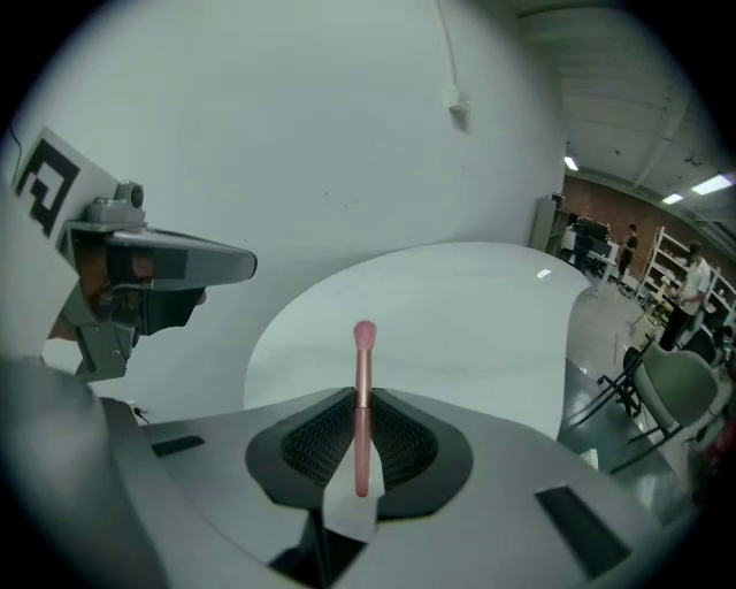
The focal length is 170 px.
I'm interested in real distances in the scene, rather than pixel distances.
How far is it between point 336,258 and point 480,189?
0.725 meters

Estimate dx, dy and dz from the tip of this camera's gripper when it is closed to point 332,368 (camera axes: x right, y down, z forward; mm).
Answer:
(-40, 44, 135)

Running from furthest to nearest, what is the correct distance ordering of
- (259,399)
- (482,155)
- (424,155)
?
(482,155) > (424,155) > (259,399)

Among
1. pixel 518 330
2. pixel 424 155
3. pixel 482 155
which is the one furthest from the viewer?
pixel 482 155

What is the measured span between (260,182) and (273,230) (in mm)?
129

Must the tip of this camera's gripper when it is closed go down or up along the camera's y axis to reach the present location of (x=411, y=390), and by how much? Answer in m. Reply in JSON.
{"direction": "down", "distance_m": 0.060}

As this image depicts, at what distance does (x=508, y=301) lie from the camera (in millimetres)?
330

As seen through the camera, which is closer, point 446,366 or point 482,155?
point 446,366

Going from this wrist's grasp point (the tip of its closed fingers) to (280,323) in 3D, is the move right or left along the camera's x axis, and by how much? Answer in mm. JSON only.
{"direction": "left", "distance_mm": 164}

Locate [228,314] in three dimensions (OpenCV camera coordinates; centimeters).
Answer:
(-41.8, 4.0, 45.5)

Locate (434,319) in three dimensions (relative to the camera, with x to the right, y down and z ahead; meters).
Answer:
(0.127, 0.033, 0.309)

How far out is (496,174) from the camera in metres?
0.621

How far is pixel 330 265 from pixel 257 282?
0.228m

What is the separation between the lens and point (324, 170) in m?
0.398

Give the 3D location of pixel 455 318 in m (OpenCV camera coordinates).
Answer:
(0.170, 0.031, 0.306)

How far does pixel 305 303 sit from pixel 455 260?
0.472 meters

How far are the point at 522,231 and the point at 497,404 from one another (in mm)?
1409

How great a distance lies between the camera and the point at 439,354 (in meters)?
0.246

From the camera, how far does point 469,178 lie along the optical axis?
1.917ft

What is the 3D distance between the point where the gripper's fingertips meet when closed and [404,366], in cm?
14.9

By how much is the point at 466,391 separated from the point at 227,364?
71.3 centimetres

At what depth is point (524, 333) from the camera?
0.253 m

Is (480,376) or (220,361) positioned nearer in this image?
(480,376)

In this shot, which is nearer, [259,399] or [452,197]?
[259,399]

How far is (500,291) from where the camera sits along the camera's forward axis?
36.5cm

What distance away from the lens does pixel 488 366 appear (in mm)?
217

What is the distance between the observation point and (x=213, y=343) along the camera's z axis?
46.1cm
